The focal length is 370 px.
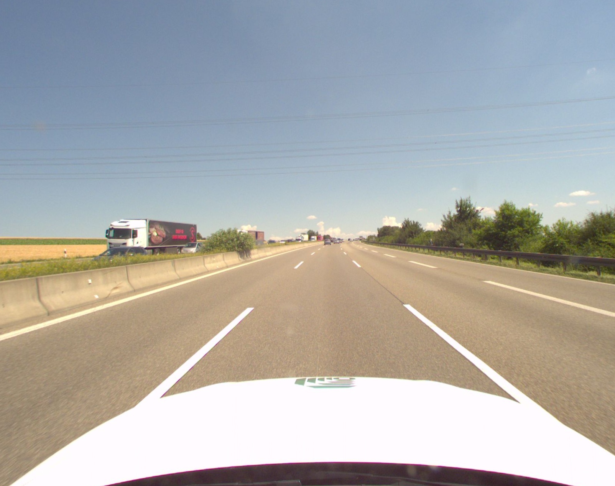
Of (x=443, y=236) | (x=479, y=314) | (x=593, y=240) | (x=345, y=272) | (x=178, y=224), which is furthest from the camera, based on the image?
(x=178, y=224)

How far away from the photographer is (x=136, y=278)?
39.7 feet

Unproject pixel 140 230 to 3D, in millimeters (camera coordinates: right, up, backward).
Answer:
(-16369, 1198, -37207)

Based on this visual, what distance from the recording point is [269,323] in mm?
6847

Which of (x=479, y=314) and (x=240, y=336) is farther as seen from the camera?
(x=479, y=314)

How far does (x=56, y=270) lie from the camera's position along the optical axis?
10170 mm

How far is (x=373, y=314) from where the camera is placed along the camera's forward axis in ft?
24.3

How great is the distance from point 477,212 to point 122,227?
119 feet

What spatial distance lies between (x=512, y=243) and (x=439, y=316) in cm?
2324

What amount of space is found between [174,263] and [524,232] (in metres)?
24.6

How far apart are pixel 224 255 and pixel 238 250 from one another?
135 inches

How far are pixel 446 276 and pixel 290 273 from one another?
6.74 meters

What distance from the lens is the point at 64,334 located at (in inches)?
252

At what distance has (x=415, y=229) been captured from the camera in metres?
65.5

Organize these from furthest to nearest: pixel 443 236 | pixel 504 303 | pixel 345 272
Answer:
pixel 443 236 → pixel 345 272 → pixel 504 303

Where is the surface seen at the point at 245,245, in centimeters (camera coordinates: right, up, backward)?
(-431, -13, -2644)

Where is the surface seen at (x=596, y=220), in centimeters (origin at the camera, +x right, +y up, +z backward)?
(1532, 116, -1918)

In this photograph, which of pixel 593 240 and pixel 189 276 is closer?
pixel 189 276

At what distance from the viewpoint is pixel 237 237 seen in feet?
84.6

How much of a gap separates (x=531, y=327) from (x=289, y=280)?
917cm

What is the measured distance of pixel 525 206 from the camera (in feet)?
95.3

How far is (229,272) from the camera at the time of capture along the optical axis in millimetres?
18318

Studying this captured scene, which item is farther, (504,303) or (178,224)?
(178,224)
